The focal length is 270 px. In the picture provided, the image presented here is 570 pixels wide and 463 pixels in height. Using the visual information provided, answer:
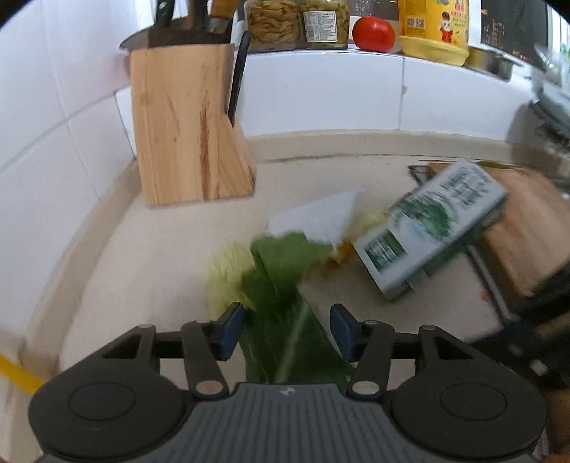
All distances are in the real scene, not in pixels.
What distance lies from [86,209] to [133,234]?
0.075 m

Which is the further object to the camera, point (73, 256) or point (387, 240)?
point (73, 256)

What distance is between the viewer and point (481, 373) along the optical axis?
55 mm

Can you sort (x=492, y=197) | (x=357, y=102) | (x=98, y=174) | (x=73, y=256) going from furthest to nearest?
1. (x=357, y=102)
2. (x=98, y=174)
3. (x=73, y=256)
4. (x=492, y=197)

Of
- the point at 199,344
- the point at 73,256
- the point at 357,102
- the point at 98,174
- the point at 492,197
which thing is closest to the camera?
the point at 199,344

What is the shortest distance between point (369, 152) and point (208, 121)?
254mm

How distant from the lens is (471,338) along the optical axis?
174 mm

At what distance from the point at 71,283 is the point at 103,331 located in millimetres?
76

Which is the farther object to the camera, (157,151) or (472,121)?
(472,121)

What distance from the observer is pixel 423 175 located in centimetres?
33.8

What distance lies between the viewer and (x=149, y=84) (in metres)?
0.217

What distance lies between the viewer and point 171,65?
20.7 cm

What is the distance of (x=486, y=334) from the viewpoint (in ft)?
0.568

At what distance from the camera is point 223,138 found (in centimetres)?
27.6

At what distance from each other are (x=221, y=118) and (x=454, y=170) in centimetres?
23.6

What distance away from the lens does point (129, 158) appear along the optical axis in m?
0.367

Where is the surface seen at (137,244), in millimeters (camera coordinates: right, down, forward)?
(-181, -2, 286)

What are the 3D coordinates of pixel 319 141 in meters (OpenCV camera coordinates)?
(0.049, -0.158, 0.378)

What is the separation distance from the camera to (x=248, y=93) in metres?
0.335

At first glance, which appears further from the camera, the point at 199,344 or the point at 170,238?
the point at 170,238

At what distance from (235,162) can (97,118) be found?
226 mm

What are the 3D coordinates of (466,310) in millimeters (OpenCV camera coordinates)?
(160, 58, 194)

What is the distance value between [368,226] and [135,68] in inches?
11.12
